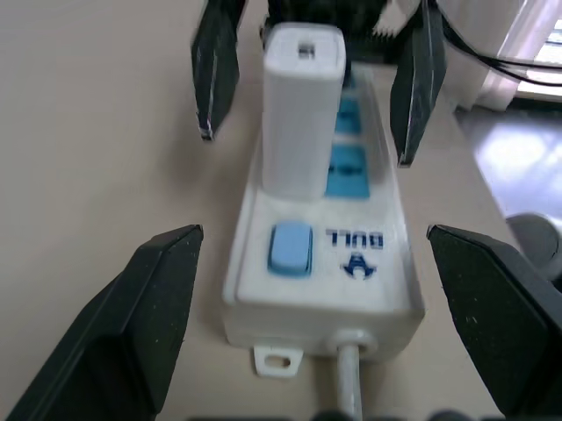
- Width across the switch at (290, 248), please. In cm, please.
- 1.2 cm.
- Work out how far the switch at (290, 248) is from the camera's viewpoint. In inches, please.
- 3.9 in.
